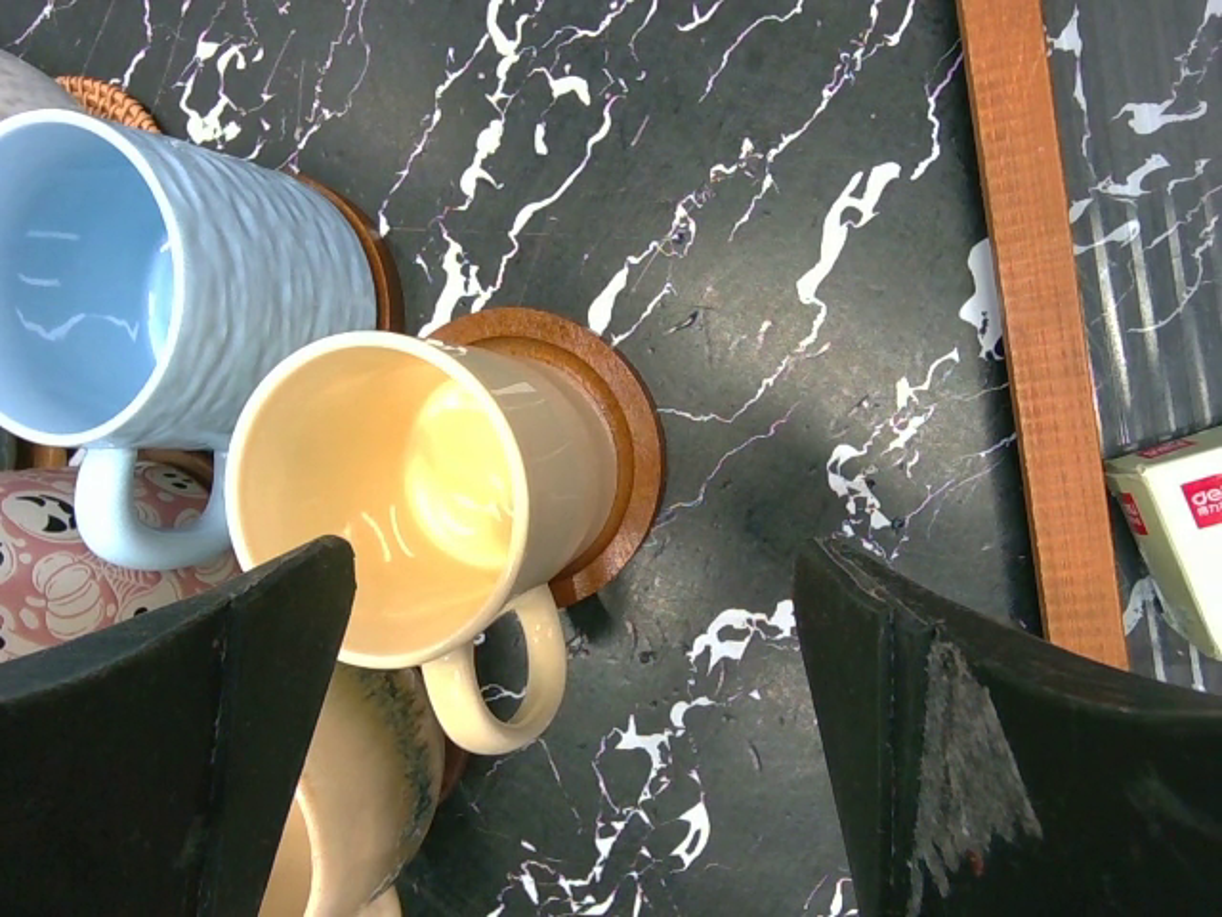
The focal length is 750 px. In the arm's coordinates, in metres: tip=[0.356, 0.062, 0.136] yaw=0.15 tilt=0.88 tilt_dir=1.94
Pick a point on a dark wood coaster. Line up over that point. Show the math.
Dark wood coaster: pixel (621, 449)
Going straight down, the gripper lands at: (663, 504)
Offset right in the picture ≈ -0.014 m
Offset up in the picture ≈ 0.018 m
Picture right, in the arm's axes = (cos(yaw), sin(yaw)) = (cos(0.15), sin(0.15)) = (0.989, 0.149)
Picture up, in the arm's axes = (-sin(yaw), cos(yaw)) = (-0.149, 0.989)
Move = offset right · picture right + offset up · picture up = -0.014 · (0.989, 0.149) + 0.018 · (-0.149, 0.989) = (-0.017, 0.016) m
Target = tip + move = (0.356, 0.062) + (-0.017, 0.016) = (0.339, 0.078) m
Distance to move = √((-0.017)² + 0.016²) = 0.023 m
Lined up before moving (within 0.02 m)? 0.023 ≥ 0.02, so no
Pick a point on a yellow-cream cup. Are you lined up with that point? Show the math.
Yellow-cream cup: pixel (411, 497)
Going straight down, the gripper lands at: (663, 504)
Offset right in the picture ≈ -0.067 m
Offset up in the picture ≈ 0.005 m
Picture right, in the arm's axes = (cos(yaw), sin(yaw)) = (cos(0.15), sin(0.15)) = (0.989, 0.149)
Picture up, in the arm's axes = (-sin(yaw), cos(yaw)) = (-0.149, 0.989)
Move = offset right · picture right + offset up · picture up = -0.067 · (0.989, 0.149) + 0.005 · (-0.149, 0.989) = (-0.067, -0.005) m
Target = tip + move = (0.356, 0.062) + (-0.067, -0.005) = (0.289, 0.057) m
Distance to move = √((-0.067)² + (-0.005)²) = 0.067 m
Lined up (within 0.02 m)? 0.067 ≥ 0.02, so no
